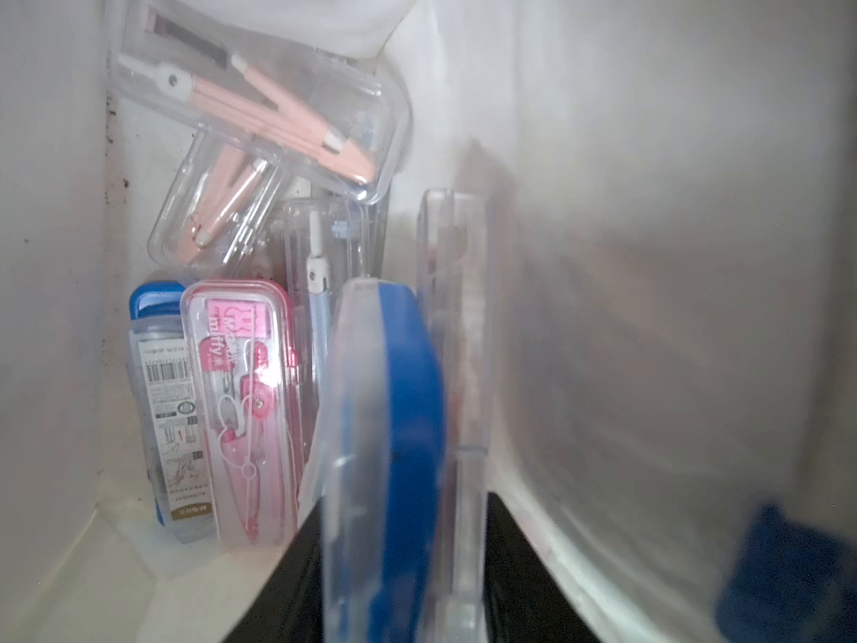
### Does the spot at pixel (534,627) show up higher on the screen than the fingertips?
No.

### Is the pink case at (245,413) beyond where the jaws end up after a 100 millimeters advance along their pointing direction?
No.

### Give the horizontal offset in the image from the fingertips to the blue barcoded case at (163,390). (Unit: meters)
0.120 meters left.

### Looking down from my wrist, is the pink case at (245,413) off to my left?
Yes.

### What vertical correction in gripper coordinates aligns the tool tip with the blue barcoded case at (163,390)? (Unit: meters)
0.024 meters down.

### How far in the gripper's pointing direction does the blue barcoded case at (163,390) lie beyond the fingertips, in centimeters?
Roughly 8.3 centimeters.

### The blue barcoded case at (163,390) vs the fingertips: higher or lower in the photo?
Higher.

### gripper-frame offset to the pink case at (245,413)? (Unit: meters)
0.076 meters left, 0.029 meters down and 0.074 meters forward.

